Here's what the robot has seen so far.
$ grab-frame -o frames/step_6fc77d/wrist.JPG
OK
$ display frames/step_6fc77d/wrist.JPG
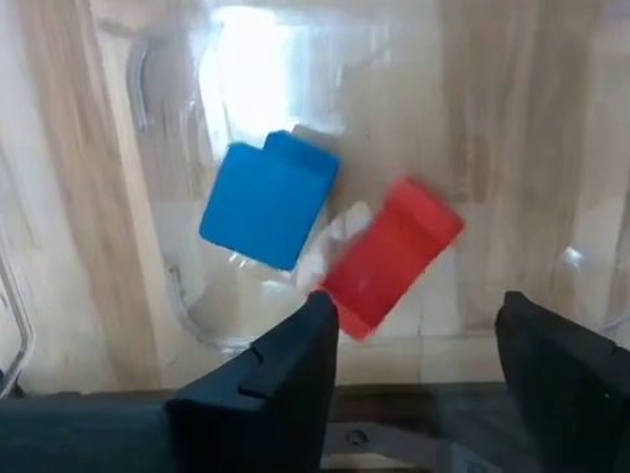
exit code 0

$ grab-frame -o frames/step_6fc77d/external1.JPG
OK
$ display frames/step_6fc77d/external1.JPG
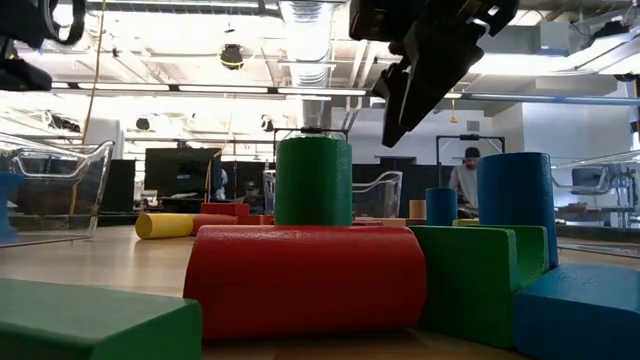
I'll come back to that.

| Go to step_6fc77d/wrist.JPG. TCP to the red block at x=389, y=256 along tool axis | 2 inches. |
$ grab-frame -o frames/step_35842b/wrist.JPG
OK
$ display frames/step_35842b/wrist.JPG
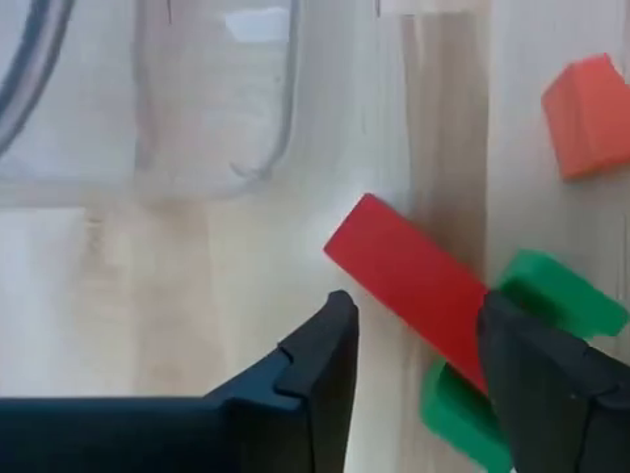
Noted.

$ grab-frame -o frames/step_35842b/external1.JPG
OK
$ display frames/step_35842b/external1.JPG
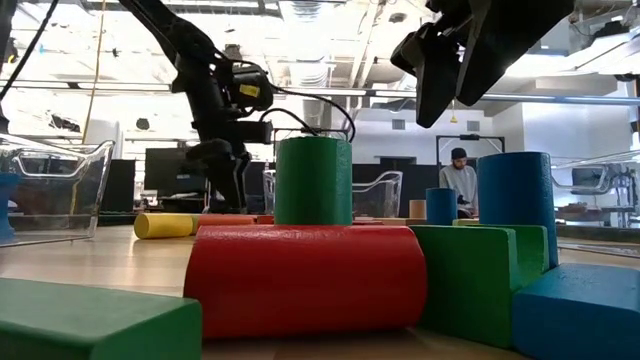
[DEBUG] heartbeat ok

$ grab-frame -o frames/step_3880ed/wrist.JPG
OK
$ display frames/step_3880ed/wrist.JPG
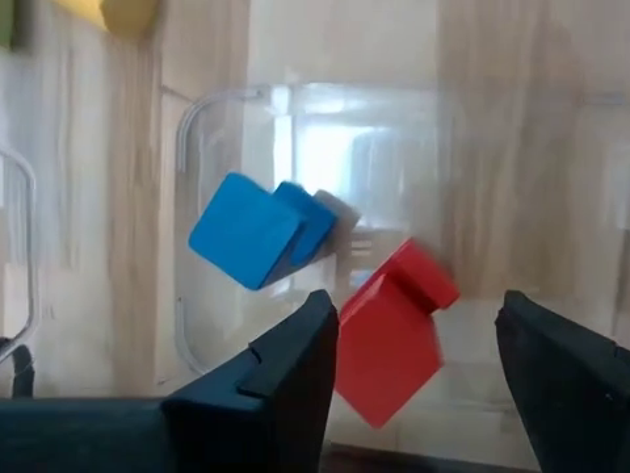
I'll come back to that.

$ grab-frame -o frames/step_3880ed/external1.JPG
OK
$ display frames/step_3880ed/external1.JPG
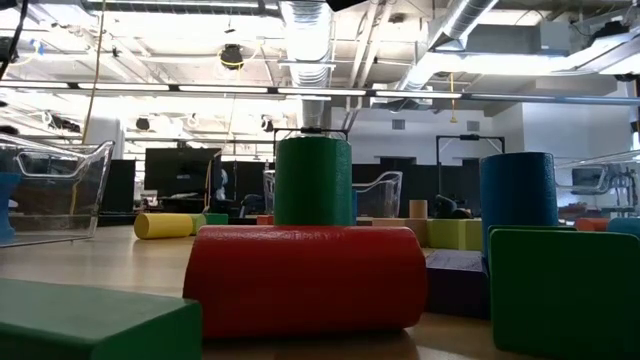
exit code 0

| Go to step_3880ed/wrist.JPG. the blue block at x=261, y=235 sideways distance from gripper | Left: 2 inches. |
